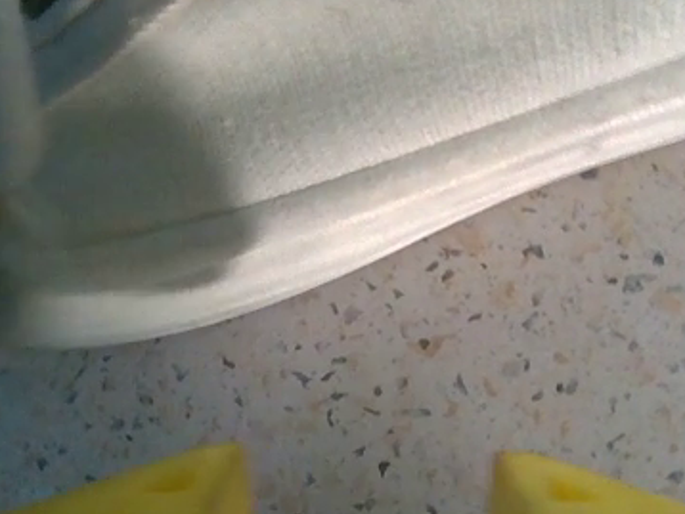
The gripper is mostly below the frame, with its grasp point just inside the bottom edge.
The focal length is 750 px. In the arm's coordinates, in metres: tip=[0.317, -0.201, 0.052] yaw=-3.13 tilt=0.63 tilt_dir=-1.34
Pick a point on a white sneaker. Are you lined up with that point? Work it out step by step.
White sneaker: pixel (131, 48)
Spot straight below the gripper: (405, 442)
Gap right in the image ≈ -0.024 m
Gap up in the image ≈ 0.052 m
Image right, in the arm's axes = (cos(yaw), sin(yaw)) = (cos(-3.13), sin(-3.13)) = (-1.000, -0.012)
Image up, in the arm's axes = (-sin(yaw), cos(yaw)) = (0.012, -1.000)
Move = gap right · image right + gap up · image up = -0.024 · (-1.000, -0.012) + 0.052 · (0.012, -1.000) = (0.025, -0.052) m
Target = tip + move = (0.317, -0.201) + (0.025, -0.052) = (0.342, -0.253) m
Length of the move = √(0.025² + (-0.052)²) = 0.058 m
Lined up (within 0.02 m)? 0.058 ≥ 0.02, so no
